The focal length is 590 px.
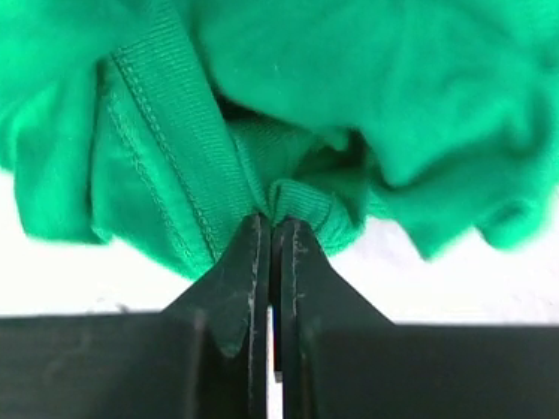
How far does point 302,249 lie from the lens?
0.118 metres

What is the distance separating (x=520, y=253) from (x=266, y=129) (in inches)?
4.77

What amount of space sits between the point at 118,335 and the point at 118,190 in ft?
0.427

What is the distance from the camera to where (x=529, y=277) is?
0.234 metres

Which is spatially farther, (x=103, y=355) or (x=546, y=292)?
(x=546, y=292)

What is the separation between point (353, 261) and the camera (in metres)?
0.214

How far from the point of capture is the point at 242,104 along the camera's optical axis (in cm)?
16.0

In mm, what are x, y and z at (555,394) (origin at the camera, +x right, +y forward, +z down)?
(15, 32, 10)

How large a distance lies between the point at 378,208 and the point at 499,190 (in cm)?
3.5

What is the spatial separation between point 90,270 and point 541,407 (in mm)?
182

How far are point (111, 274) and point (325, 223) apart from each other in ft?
0.273

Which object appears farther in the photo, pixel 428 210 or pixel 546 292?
pixel 546 292

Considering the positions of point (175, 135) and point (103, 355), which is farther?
point (175, 135)

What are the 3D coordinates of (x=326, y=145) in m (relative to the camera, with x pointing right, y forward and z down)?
(0.014, 0.167, -0.018)

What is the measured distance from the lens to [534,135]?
168 mm

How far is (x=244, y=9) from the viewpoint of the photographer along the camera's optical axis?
0.154m

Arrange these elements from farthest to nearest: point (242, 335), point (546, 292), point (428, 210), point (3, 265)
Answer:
point (546, 292) → point (3, 265) → point (428, 210) → point (242, 335)

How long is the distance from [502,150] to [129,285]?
12.8 cm

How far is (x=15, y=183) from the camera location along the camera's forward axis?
6.36 inches

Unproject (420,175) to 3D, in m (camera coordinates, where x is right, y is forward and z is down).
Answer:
(0.041, 0.169, -0.010)

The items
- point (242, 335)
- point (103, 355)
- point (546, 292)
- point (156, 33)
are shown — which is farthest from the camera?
point (546, 292)

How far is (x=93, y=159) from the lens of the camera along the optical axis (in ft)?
0.524

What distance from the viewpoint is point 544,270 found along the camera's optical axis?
0.764 feet
